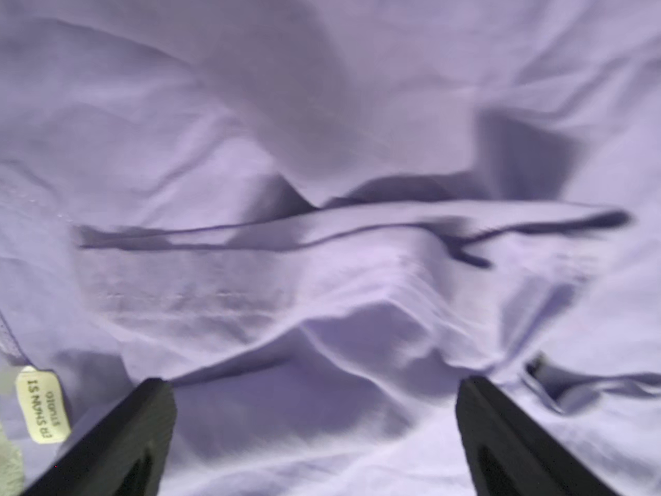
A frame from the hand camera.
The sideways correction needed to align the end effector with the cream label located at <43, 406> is 12.5 cm to the left.
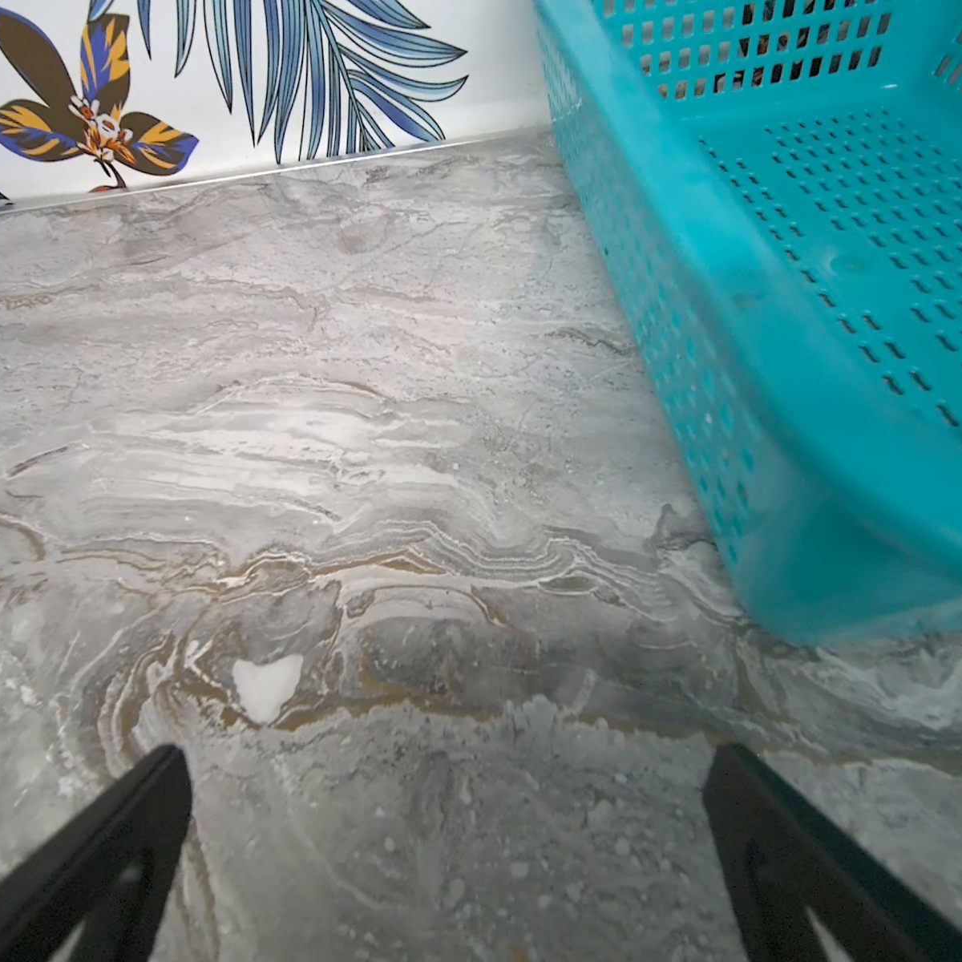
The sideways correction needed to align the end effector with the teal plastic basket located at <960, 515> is 4.8 cm to the right.
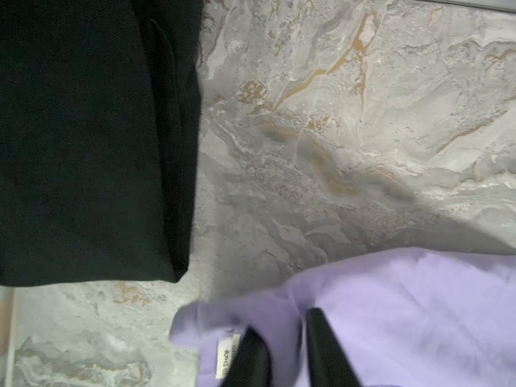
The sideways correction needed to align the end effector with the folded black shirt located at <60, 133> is 15.3 cm to the left.
